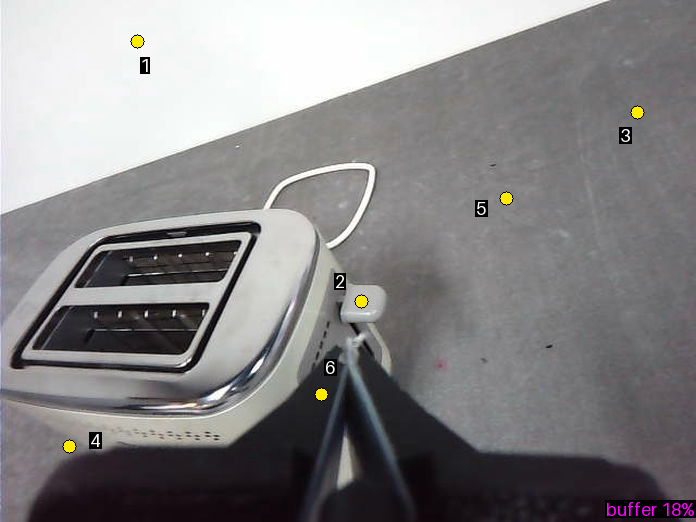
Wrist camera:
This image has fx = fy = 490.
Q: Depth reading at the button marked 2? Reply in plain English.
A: From the lens, the button marked 2 is about 0.322 metres away.
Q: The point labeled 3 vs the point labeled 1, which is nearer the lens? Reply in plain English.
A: Looking at the point labeled 3 and the point labeled 1, what sits nearer the lens is the point labeled 3.
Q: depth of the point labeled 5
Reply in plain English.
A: Seen from the camera, the point labeled 5 lies at a depth of 0.515 metres.
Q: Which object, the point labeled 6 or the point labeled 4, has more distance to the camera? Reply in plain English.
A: Looking at the point labeled 6 and the point labeled 4, the one further back is the point labeled 4.
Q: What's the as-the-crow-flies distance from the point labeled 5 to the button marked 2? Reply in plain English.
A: The straight-line distance between the point labeled 5 and the button marked 2 is 0.263 metres.
